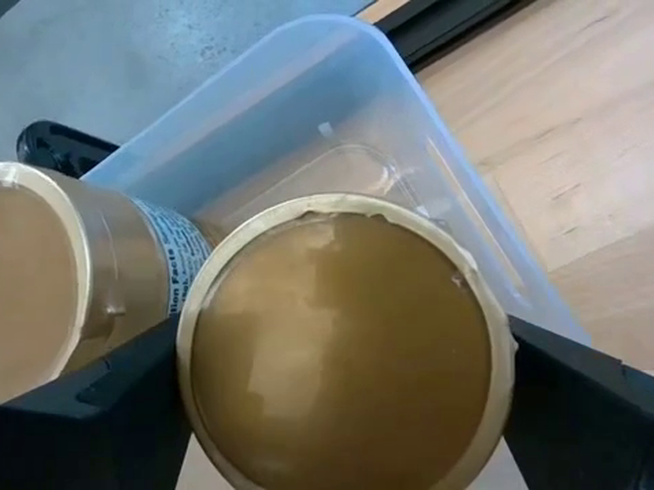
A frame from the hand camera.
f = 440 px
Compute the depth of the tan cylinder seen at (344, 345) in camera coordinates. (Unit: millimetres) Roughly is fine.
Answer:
76 mm
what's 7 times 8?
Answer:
56
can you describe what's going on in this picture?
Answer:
a black gripper is holding a round brown container with a pale rim over a clear plastic bin. another similar container with a nutrition label is off to the left. there's a light wood surface on the right and a grey surface at the top left.
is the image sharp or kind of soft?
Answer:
a bit soft
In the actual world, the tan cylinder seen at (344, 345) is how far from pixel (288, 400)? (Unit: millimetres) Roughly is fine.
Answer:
14 mm
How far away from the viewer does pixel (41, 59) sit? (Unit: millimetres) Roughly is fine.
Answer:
1272 mm
